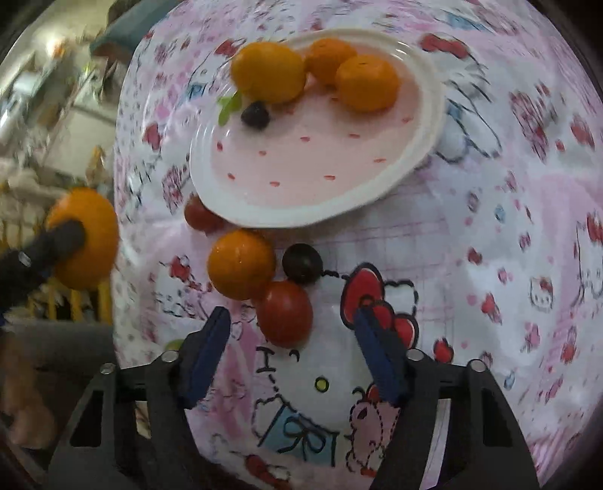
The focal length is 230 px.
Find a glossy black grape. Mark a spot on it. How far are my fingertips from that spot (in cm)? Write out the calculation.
Where the fingertips would meet: pixel (294, 314), depth: about 12.9 cm
Glossy black grape: pixel (303, 264), depth: about 13.0 cm
Forward = object depth - fingertip depth = 13.0 - 12.9 = 0.1 cm
Right of the fingertips: about 0.5 cm
Down from the fingertips: about -2.9 cm
Distance = sqrt(forward^2 + right^2 + down^2) = sqrt(0.1^2 + 0.5^2 + (-2.9)^2) = 2.9 cm
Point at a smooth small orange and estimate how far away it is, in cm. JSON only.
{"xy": [241, 264], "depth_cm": 12.5}
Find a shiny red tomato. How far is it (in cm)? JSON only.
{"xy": [286, 313], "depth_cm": 12.0}
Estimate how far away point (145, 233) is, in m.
0.213
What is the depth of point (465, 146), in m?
0.095
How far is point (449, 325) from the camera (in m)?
0.090
